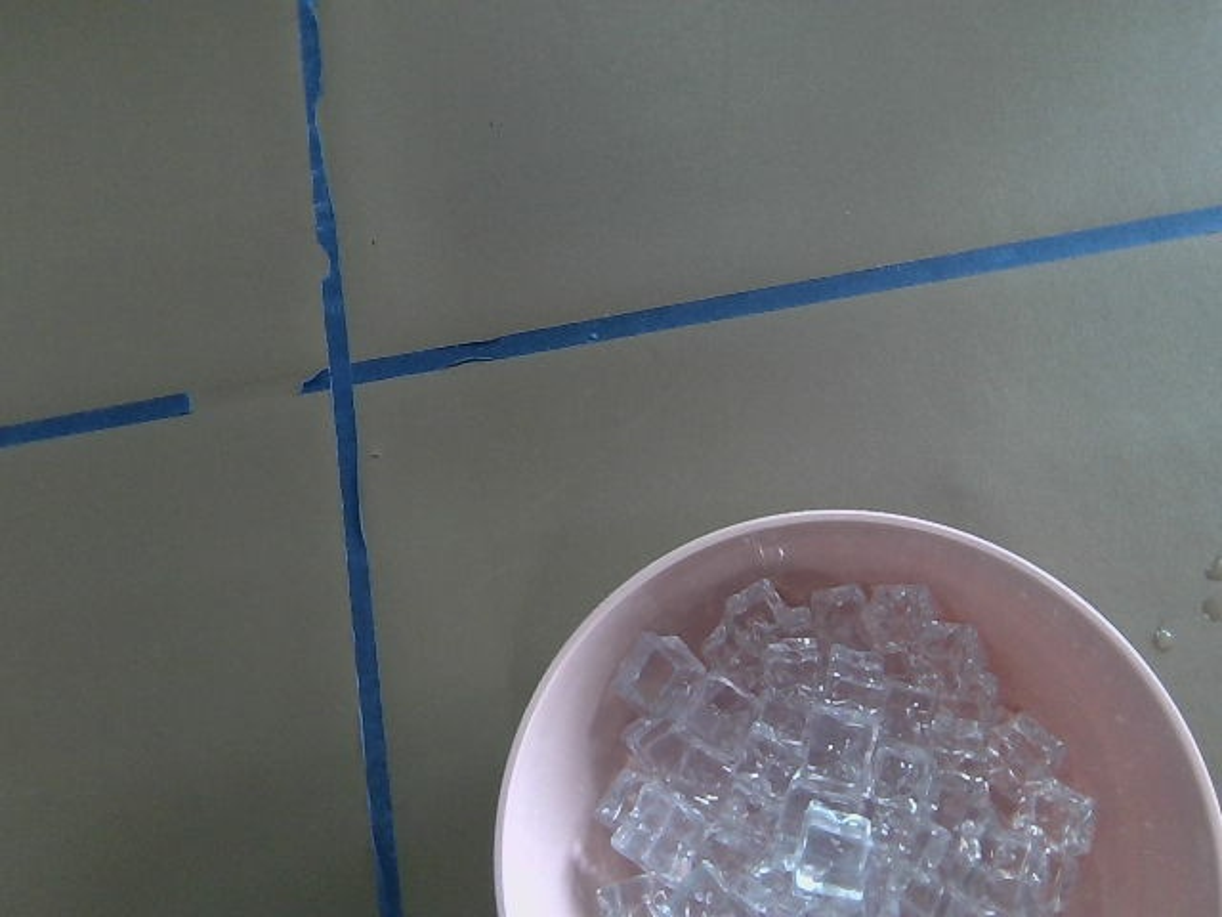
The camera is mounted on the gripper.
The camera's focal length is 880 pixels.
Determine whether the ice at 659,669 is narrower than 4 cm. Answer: yes
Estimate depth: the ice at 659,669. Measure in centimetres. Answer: I'd estimate 32 cm.
